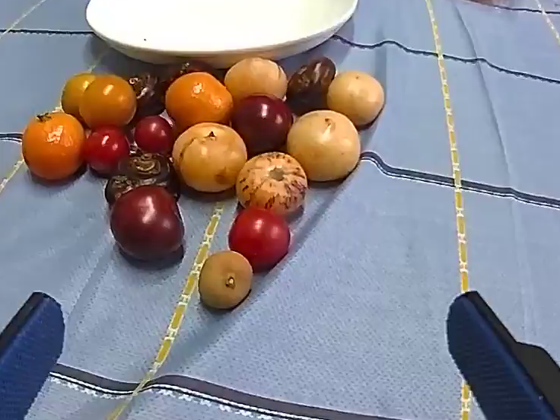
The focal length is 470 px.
Does the small brownish-yellow round fruit located at column 224, row 282 or the white plate sit farther from the camera? Answer: The white plate.
Tell me the width of the small brownish-yellow round fruit located at column 224, row 282 in the real world. Answer: Around 2.5cm.
How far away from the viewer does the red tomato located at column 259, row 234 sit? Answer: Around 23.7cm.
